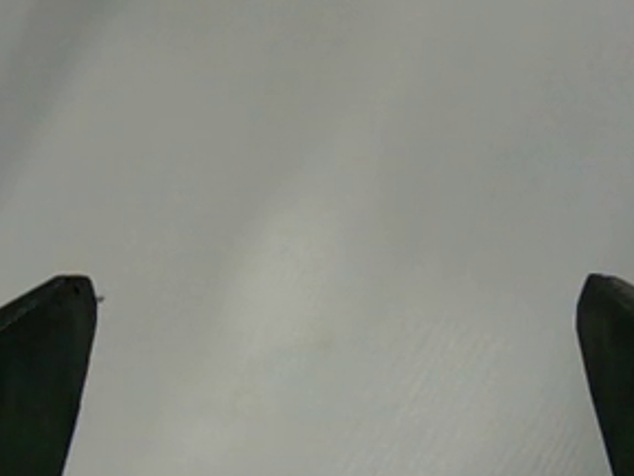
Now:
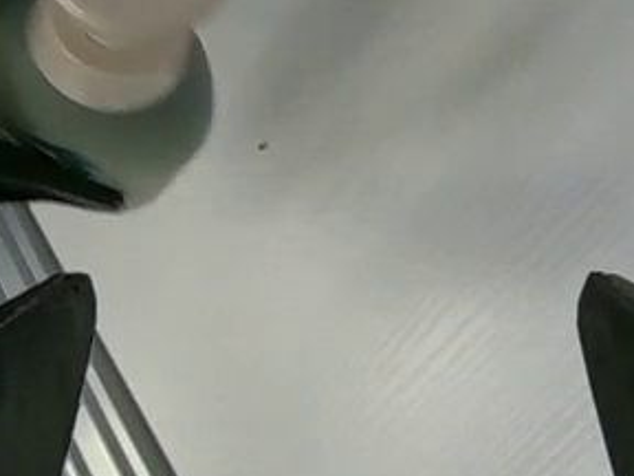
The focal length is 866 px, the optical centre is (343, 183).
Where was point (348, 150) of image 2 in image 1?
[183, 282]
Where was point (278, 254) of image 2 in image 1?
[131, 396]
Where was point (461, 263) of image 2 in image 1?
[298, 359]
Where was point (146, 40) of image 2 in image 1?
moved
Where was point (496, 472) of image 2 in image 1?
out of view
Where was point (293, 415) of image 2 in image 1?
out of view
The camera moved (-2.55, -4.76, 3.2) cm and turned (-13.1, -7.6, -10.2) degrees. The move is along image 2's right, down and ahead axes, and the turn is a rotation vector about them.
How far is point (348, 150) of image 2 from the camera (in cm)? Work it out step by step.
Same point in image 1: (183, 282)
Lens distortion: small
With the camera's turn undone = (183, 282) rotated by (13.1, 7.6, 10.2) degrees = (302, 64)
Disparity in y = 64 - 150 = -86 px
Pixels from centre = 64 - 183 = -119 px
Depth = (focal length * move down - pixels from centre * move ahead) / disparity = (866 * (-4.76) - (-119) * 3.2) / (-86) = (-4122.16 - (-380.8)) / (-86) = -3741.36 / (-86) = 43.5 cm
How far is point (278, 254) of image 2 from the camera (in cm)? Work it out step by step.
Same point in image 1: (131, 396)
Lens distortion: small
With the camera's turn undone = (131, 396) rotated by (13.1, 7.6, 10.2) degrees = (238, 163)
Disparity in y = 163 - 254 = -91 px
Pixels from centre = 163 - 183 = -20 px
Depth = (focal length * move down - pixels from centre * move ahead) / disparity = (866 * (-4.76) - (-20) * 3.2) / (-91) = (-4122.16 - (-64)) / (-91) = -4058.16 / (-91) = 44.6 cm
